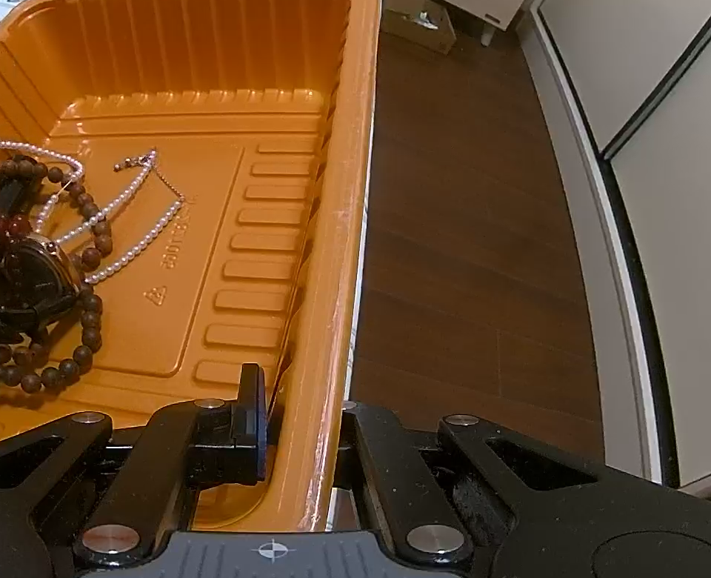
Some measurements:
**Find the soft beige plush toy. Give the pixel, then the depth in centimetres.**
No soft beige plush toy visible.

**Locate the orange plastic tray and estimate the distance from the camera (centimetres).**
<347, 120>, 16.0 cm

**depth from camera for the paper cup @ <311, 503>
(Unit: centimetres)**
Not in view.

